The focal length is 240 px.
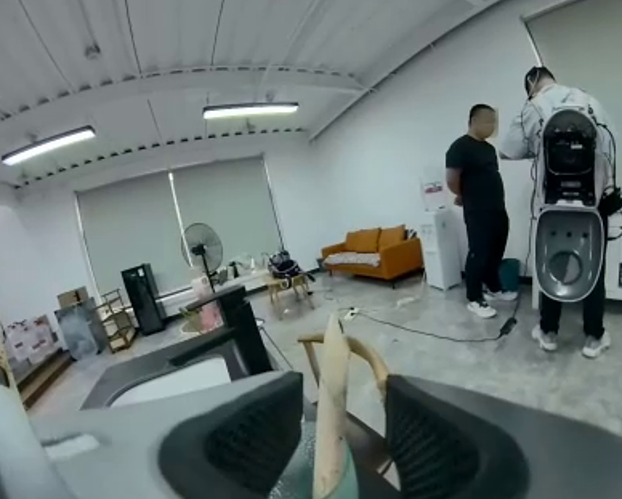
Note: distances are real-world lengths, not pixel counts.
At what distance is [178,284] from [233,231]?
1.39 meters

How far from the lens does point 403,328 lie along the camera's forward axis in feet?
6.27

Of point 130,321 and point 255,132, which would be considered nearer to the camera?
point 130,321

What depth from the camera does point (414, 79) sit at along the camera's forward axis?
8.343 feet

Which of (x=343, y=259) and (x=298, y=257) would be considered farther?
(x=298, y=257)

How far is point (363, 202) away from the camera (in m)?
4.07

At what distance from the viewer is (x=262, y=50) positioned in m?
2.20

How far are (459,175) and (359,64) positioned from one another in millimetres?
2287

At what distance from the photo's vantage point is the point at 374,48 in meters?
2.42

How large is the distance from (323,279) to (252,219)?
1862 mm

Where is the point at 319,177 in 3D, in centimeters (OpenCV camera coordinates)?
(17.1, -155.3, 511.4)

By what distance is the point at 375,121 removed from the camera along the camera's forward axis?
3.33 meters

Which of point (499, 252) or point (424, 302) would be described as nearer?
point (499, 252)

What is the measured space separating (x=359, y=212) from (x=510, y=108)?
283.0 cm

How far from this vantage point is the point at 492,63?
167.5cm

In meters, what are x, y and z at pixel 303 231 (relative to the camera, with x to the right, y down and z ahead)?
(-0.154, -0.369, 5.080)

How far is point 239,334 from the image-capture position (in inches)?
15.37

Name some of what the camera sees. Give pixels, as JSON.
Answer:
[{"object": "teal-ended toothbrush", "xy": [331, 392]}]
